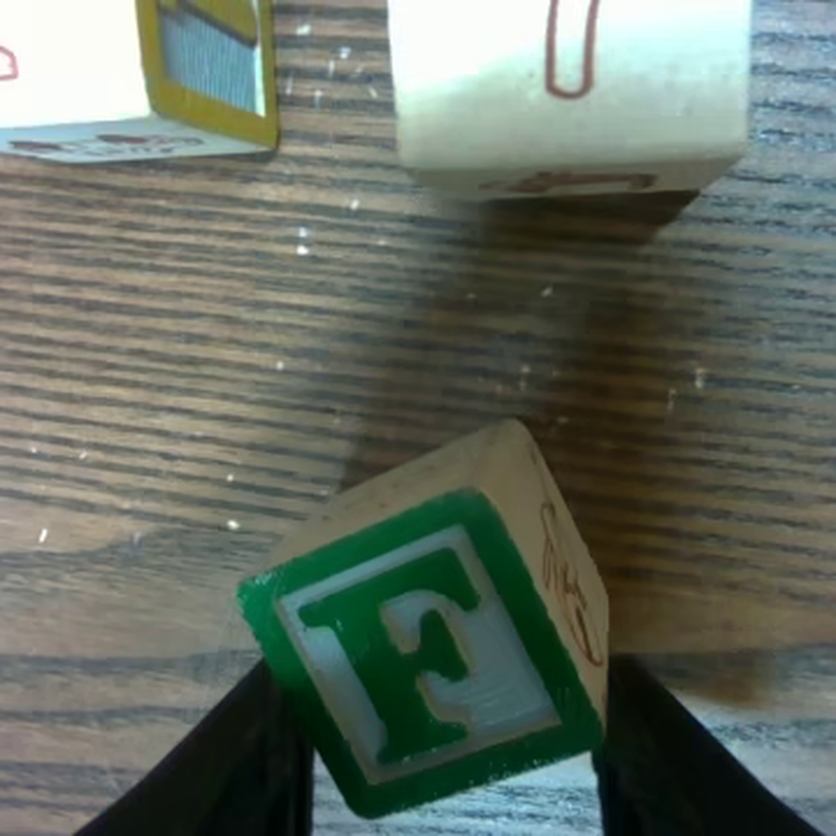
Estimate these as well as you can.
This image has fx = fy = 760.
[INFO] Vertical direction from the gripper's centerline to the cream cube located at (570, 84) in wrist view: Up
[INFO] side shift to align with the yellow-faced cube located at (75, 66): Left by 4 cm
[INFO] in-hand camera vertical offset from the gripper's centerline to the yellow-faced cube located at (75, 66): Up by 7 cm
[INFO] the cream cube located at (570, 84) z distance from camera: 6 cm
